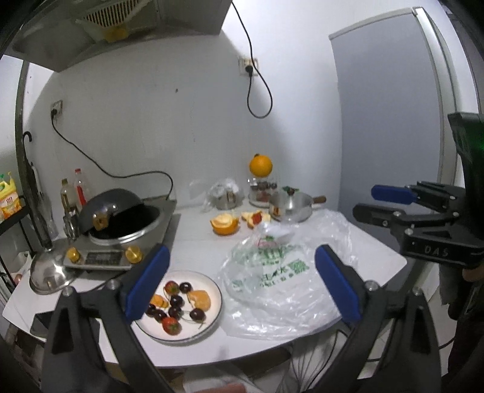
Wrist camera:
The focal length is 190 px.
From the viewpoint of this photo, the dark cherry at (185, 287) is 340 mm away.
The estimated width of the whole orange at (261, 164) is 90 mm.
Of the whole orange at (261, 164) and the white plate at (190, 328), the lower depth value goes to the white plate.
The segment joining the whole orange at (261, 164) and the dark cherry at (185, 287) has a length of 524 mm.
